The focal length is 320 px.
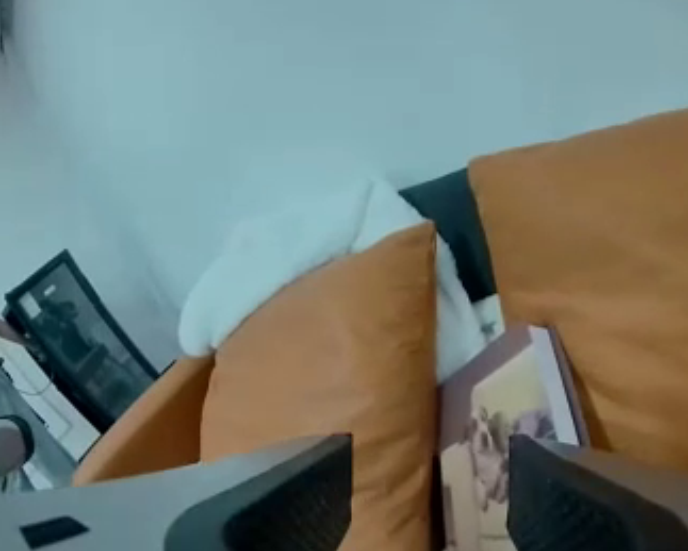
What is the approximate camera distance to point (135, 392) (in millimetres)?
3289

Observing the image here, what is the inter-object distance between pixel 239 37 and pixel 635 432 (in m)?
0.747

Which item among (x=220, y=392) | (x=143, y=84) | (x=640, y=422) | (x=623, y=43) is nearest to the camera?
(x=640, y=422)

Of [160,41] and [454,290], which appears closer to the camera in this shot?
[454,290]

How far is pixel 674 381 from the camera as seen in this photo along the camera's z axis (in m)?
0.135

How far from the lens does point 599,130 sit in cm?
19.7

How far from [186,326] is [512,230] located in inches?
25.13

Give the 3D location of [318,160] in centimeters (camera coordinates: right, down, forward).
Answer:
(-4.9, -19.9, 55.4)

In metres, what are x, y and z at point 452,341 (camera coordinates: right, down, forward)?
(0.120, 0.075, 0.343)

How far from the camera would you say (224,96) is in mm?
606

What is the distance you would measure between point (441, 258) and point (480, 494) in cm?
25.3

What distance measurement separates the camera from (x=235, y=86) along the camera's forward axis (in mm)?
574

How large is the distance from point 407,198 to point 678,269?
346mm

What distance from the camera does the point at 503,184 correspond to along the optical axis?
0.265 m

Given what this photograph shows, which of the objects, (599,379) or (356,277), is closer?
(599,379)

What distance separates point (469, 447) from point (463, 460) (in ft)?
0.049

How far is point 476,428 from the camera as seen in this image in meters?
0.252

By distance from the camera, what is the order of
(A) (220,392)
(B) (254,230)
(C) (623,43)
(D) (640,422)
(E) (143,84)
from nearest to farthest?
(D) (640,422), (C) (623,43), (A) (220,392), (B) (254,230), (E) (143,84)

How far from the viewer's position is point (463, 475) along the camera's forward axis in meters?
0.249

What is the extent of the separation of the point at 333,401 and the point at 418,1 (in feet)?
1.545

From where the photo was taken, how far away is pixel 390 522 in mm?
259

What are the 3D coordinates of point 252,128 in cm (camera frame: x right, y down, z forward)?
(-18.6, -28.4, 61.1)

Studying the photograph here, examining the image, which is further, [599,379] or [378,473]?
[378,473]
